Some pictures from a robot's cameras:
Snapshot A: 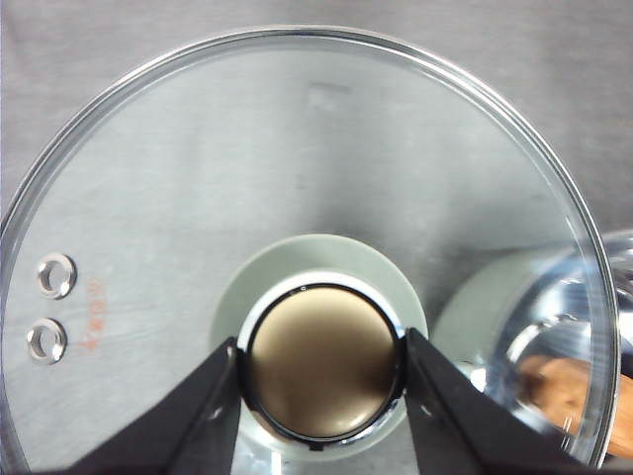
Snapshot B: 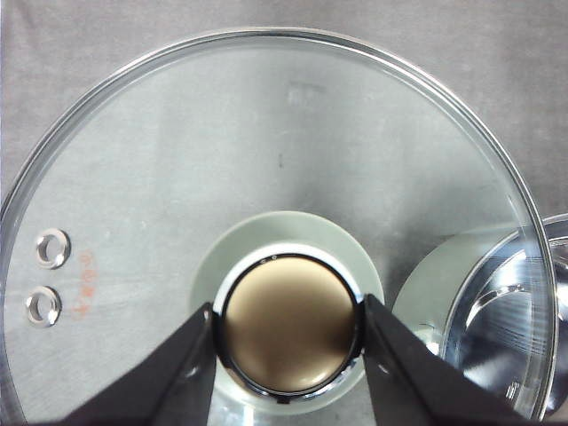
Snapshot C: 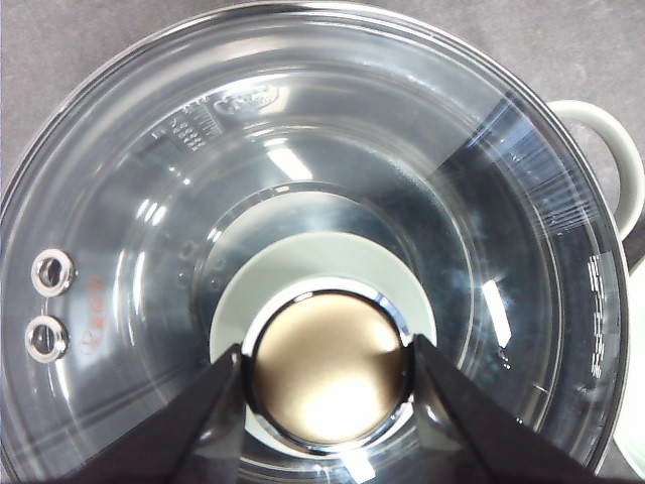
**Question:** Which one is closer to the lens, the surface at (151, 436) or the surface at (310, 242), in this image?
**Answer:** Closer: the surface at (151, 436)

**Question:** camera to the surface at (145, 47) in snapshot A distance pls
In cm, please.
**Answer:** It's roughly 46 centimetres from the lens.

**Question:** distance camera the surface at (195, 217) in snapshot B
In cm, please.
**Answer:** Around 42 centimetres.

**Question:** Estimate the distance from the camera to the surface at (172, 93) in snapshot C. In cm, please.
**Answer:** Approximately 17 centimetres.

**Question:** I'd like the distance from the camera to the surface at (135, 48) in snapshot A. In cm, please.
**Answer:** Looks like 46 centimetres.

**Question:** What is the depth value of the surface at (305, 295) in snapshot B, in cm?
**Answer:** Somewhere near 11 centimetres.

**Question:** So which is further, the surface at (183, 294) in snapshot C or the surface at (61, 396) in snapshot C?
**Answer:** The surface at (183, 294) in snapshot C is the farther one.

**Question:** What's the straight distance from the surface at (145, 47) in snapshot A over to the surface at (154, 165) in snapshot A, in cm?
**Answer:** It comes to 13 centimetres.

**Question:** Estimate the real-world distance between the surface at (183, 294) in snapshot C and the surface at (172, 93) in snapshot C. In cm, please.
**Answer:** About 13 centimetres apart.

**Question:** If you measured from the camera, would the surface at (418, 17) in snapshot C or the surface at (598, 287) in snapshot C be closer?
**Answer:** Closer: the surface at (598, 287) in snapshot C

